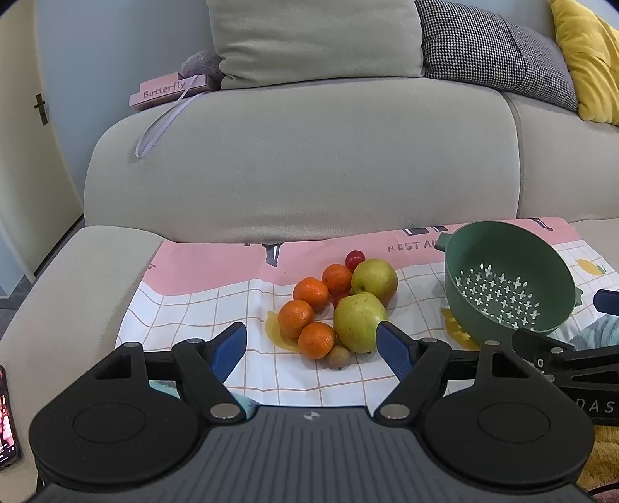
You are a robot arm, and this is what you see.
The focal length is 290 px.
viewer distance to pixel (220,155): 0.47 meters
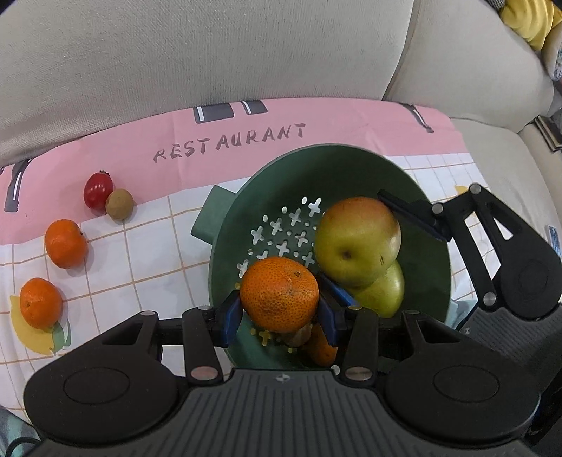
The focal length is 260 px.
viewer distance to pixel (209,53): 0.23 meters
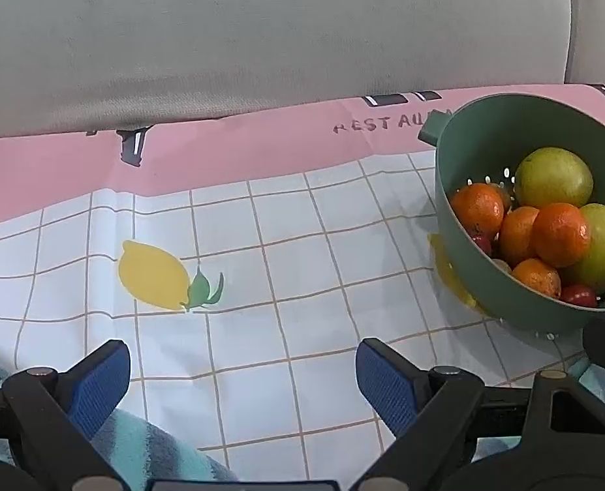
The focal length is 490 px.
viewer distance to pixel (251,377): 0.30 meters
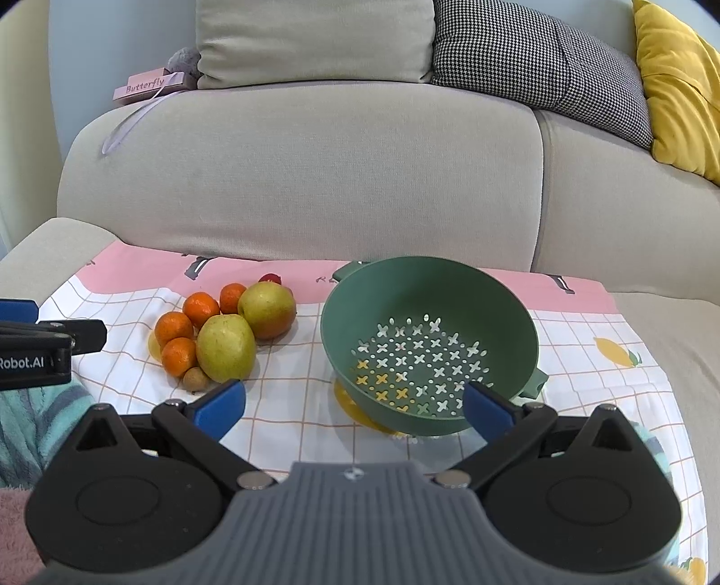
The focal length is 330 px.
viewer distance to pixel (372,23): 0.40 meters
